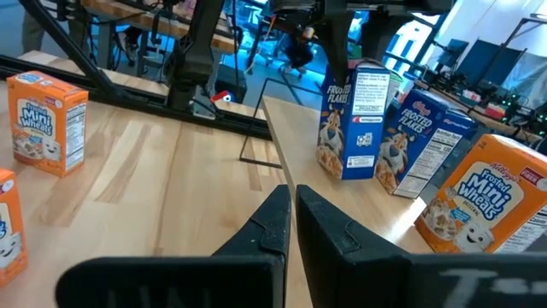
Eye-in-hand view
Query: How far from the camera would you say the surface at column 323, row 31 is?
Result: Depth: 11.4 inches.
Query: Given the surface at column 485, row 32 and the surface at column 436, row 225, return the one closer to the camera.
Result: The surface at column 436, row 225 is the nearer one.
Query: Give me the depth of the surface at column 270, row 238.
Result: It's 2.6 inches away.
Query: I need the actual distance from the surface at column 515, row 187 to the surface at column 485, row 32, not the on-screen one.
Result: Roughly 178.7 inches.
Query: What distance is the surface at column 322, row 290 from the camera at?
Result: 2.8 inches, roughly.
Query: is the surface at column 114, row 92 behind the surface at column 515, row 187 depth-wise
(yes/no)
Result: yes
